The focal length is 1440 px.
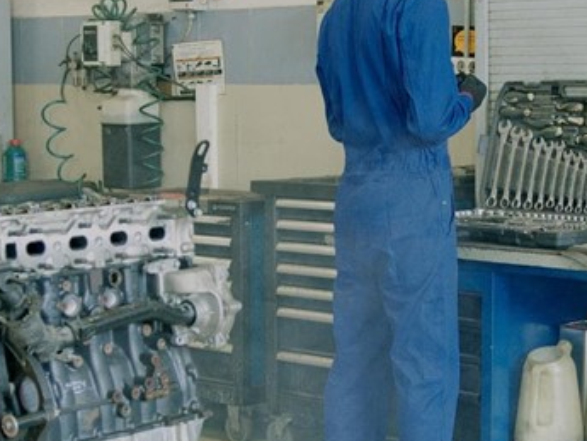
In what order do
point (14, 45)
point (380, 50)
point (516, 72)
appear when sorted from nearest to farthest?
point (380, 50) → point (516, 72) → point (14, 45)

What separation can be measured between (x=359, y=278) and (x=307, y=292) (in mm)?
1008

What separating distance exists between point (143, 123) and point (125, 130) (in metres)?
0.09

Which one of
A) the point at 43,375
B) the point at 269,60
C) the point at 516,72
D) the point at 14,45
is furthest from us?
the point at 14,45

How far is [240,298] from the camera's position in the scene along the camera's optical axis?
4895mm

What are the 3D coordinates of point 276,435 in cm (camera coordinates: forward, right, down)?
(487, -6, 72)

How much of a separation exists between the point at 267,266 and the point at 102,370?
213cm

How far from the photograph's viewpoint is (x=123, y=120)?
5.66m

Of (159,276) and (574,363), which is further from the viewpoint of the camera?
(574,363)

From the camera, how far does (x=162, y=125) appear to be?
18.9 feet

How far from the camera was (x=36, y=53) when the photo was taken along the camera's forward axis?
628cm

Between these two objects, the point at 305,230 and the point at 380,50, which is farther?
the point at 305,230

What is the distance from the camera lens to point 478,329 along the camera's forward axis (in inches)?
147

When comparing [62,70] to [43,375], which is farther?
[62,70]

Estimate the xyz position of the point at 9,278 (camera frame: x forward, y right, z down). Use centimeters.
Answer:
(259, -50, 10)

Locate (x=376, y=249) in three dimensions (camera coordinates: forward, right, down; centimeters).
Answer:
(356, 21, 7)

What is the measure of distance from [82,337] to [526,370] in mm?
1528

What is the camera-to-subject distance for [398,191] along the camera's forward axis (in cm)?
350

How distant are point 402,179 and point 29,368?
125 cm

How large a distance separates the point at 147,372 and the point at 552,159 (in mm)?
1699

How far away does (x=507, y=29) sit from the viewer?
426 centimetres

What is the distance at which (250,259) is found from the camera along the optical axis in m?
4.88

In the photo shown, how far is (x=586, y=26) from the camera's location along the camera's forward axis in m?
4.09
